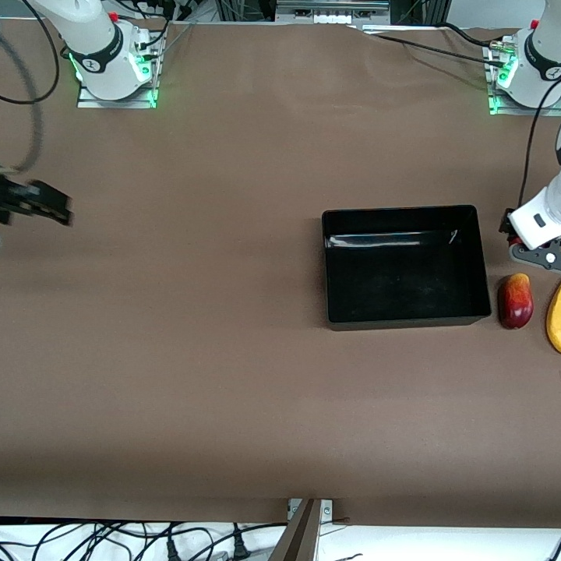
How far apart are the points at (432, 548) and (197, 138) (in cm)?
102.5
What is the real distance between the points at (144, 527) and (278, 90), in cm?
101.1
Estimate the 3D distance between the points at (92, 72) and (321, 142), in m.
0.56
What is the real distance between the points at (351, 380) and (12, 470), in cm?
68.2
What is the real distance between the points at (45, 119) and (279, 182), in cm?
60.2
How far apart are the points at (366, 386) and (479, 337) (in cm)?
26.1
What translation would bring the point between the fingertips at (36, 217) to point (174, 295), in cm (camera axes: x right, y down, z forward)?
8.6, 12.2, 38.3
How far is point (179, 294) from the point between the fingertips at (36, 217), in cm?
41.3
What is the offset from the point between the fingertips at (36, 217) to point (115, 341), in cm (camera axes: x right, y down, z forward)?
-2.8, 21.8, 35.0
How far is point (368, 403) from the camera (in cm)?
102.9
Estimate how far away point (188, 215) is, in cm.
116.7
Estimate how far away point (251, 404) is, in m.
1.03
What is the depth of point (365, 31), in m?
1.30
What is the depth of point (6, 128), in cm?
123.9
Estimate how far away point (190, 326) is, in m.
1.08
